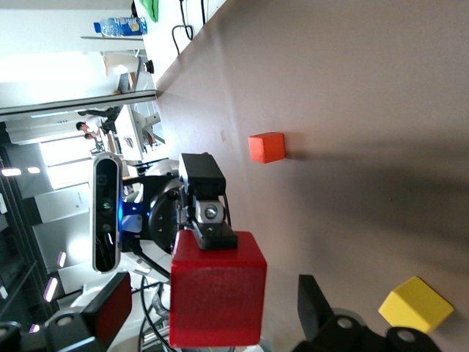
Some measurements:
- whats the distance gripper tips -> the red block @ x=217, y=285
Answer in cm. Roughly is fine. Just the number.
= 5
